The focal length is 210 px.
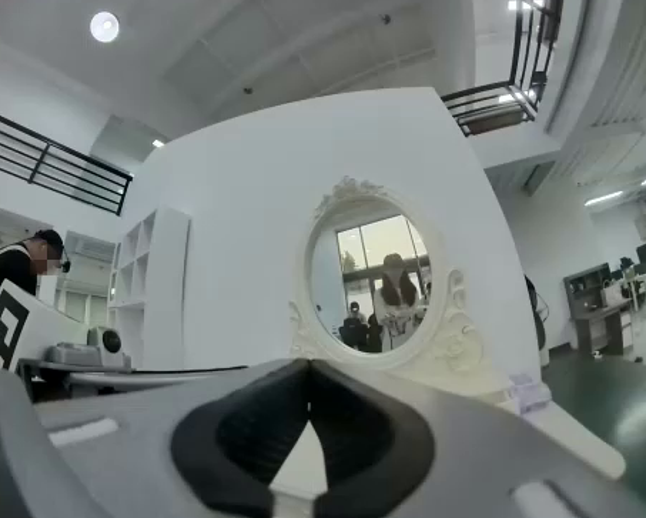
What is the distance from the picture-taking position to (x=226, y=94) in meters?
4.01

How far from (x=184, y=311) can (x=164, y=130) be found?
4.50 meters

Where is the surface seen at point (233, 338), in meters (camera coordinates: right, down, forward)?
(-0.442, 0.399, 0.981)

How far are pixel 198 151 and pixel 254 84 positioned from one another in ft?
12.38

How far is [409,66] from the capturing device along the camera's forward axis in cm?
377.1

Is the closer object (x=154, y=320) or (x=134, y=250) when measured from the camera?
(x=154, y=320)

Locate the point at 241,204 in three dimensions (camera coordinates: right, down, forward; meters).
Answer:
(-0.473, -0.317, 1.181)

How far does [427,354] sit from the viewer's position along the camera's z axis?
604mm

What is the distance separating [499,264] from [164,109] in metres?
5.92

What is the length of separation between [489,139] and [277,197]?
265.3cm

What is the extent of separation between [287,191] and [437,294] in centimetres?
81.3

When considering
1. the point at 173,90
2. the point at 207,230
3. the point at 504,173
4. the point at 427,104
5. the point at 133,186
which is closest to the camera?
the point at 427,104

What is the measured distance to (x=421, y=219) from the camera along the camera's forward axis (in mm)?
693

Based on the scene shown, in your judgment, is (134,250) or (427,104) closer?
(427,104)

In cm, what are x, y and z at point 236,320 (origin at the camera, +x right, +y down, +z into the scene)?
(-43.0, 30.7, 100.0)

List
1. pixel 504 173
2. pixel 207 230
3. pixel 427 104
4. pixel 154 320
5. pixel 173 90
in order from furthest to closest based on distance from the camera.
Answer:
pixel 173 90 → pixel 504 173 → pixel 207 230 → pixel 154 320 → pixel 427 104

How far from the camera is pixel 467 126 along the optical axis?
2.24 metres

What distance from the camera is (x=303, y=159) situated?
1054mm

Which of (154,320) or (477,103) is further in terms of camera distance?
(477,103)

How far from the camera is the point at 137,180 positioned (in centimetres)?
254.4

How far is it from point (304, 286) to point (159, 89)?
5732 millimetres

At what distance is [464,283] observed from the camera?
2.045ft

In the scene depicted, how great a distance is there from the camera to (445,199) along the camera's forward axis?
709mm
